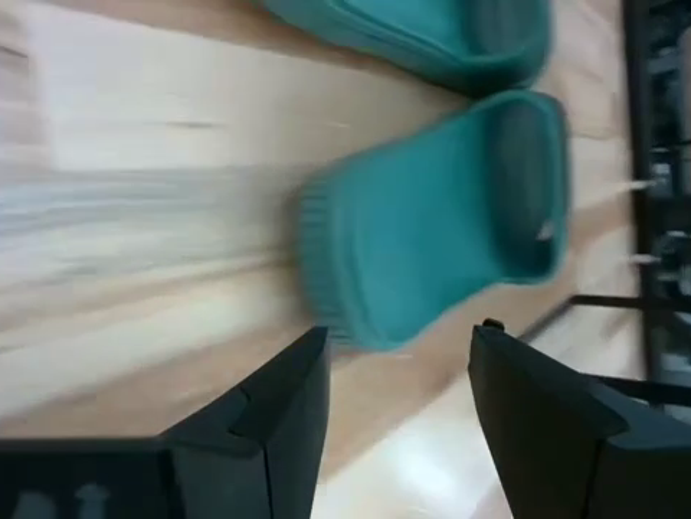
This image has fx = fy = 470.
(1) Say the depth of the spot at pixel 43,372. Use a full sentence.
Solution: Relative to the camera, the spot at pixel 43,372 sits at a depth of 12.1cm.
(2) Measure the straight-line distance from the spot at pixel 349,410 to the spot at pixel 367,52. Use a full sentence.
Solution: Taking depth into account, the spot at pixel 349,410 and the spot at pixel 367,52 are 16.7cm apart.
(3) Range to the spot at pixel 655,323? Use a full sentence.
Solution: Looking through the camera, the spot at pixel 655,323 is about 65.6cm away.
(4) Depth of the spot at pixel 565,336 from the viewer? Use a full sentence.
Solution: Looking through the camera, the spot at pixel 565,336 is about 43.3cm away.
